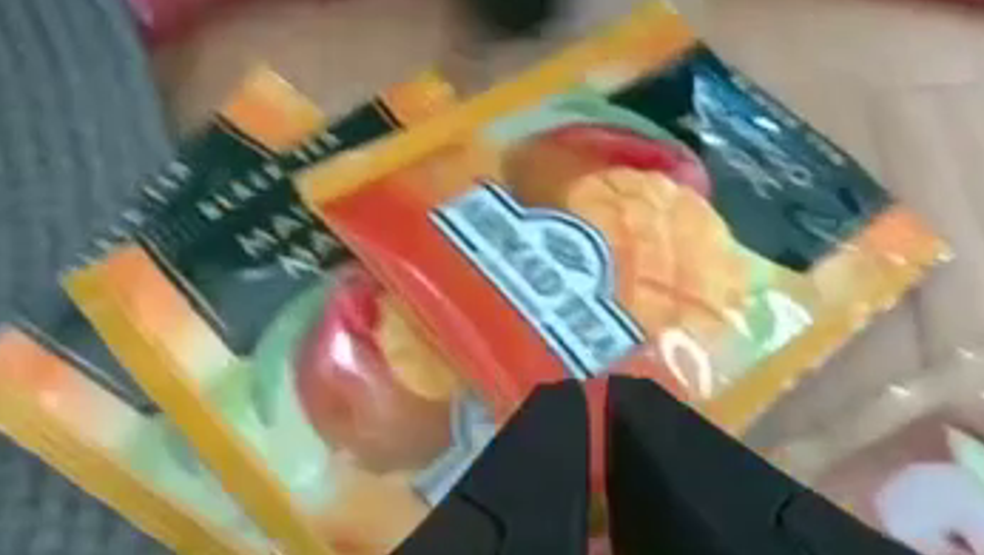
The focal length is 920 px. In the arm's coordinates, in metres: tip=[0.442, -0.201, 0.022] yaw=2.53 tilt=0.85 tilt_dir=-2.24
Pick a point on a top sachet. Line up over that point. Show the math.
Top sachet: at (638, 260)
Going straight down, the gripper lands at: (566, 451)
Offset right in the picture ~ 0.010 m
Offset up in the picture ~ 0.025 m
Picture right, in the arm's axes = (cos(yaw), sin(yaw)) = (cos(2.53), sin(2.53)) = (-0.819, 0.574)
Picture up, in the arm's axes = (-sin(yaw), cos(yaw)) = (-0.574, -0.819)
Move = offset right * picture right + offset up * picture up = 0.010 * (-0.819, 0.574) + 0.025 * (-0.574, -0.819) = (-0.023, -0.015) m
Goal = tip + move = (0.442, -0.201) + (-0.023, -0.015) = (0.419, -0.216) m
Distance to move = sqrt((-0.023)**2 + (-0.015)**2) = 0.027 m
Lined up before moving (within 0.02 m)? 0.027 >= 0.02, so no
